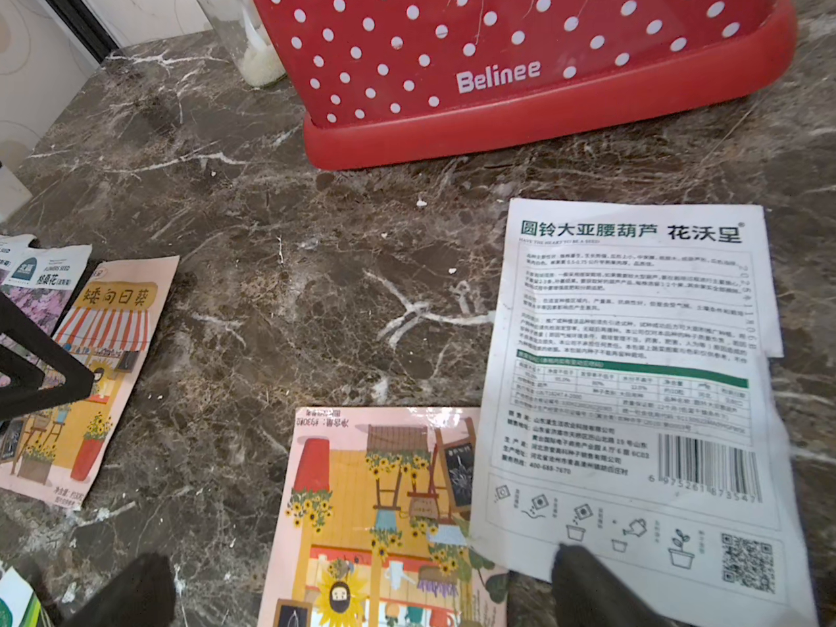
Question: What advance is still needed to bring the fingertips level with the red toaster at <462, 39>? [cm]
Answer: About 19.9 cm

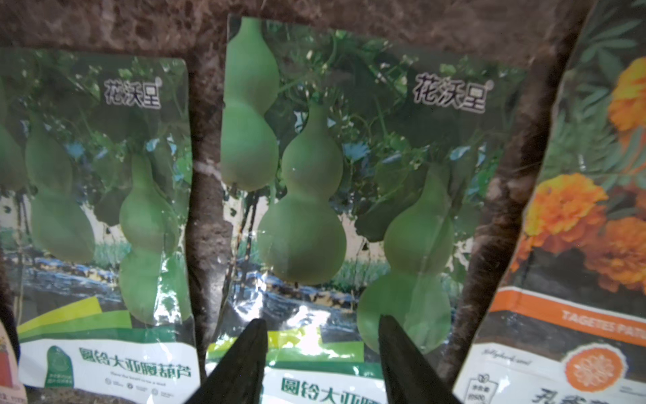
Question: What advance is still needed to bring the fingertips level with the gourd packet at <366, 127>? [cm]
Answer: About 3.1 cm

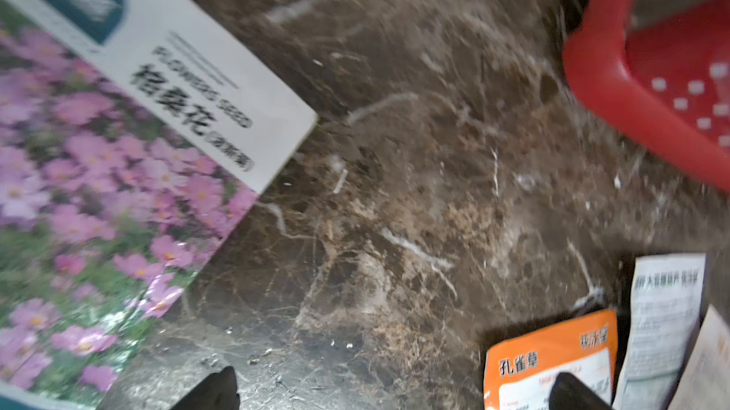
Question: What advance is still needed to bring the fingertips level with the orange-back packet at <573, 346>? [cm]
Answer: About 8.9 cm

